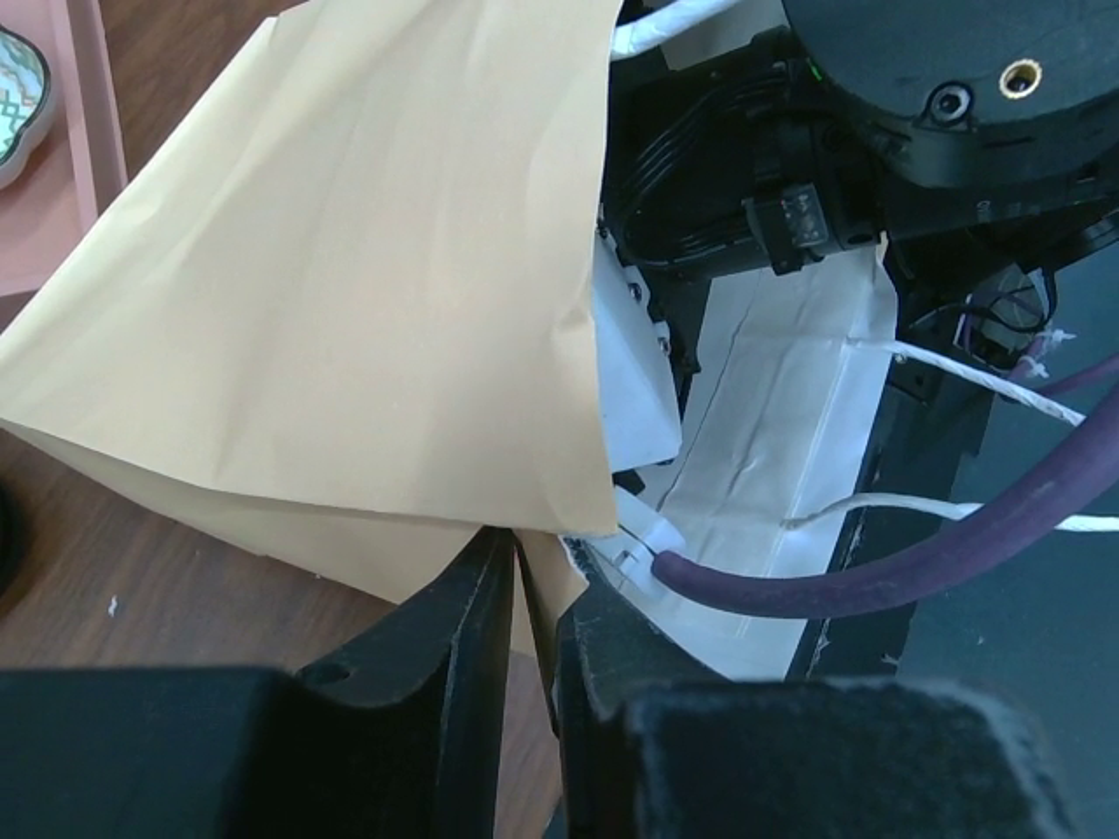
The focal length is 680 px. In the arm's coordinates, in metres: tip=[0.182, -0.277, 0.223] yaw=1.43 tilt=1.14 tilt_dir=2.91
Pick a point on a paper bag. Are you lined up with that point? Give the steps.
Paper bag: at (312, 345)
Where the gripper would land if lowered straight down: (466, 587)
Gap right in the picture ≈ -0.047 m
Gap up in the picture ≈ 0.034 m
Picture right, in the arm's axes = (cos(yaw), sin(yaw)) = (cos(1.43), sin(1.43)) = (0.140, 0.990)
Picture up, in the arm's axes = (-sin(yaw), cos(yaw)) = (-0.990, 0.140)
Move = gap right × picture right + gap up × picture up = -0.047 × (0.140, 0.990) + 0.034 × (-0.990, 0.140) = (-0.040, -0.042) m
New position = tip + move = (0.182, -0.277) + (-0.040, -0.042) = (0.142, -0.319) m
Length of the move = √((-0.040)² + (-0.042)²) = 0.058 m
Lined up (within 0.02 m)? 0.058 ≥ 0.02, so no
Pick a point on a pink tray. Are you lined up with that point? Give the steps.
Pink tray: at (72, 179)
Where the gripper would land if lowered straight down: (466, 587)
Gap right in the picture ≈ -0.203 m
Gap up in the picture ≈ 0.190 m
Picture right, in the arm's axes = (cos(yaw), sin(yaw)) = (cos(1.43), sin(1.43)) = (0.140, 0.990)
Picture up, in the arm's axes = (-sin(yaw), cos(yaw)) = (-0.990, 0.140)
Move = gap right × picture right + gap up × picture up = -0.203 × (0.140, 0.990) + 0.190 × (-0.990, 0.140) = (-0.217, -0.174) m
New position = tip + move = (0.182, -0.277) + (-0.217, -0.174) = (-0.035, -0.451) m
Length of the move = √((-0.217)² + (-0.174)²) = 0.278 m
Lined up (within 0.02 m)? 0.278 ≥ 0.02, so no
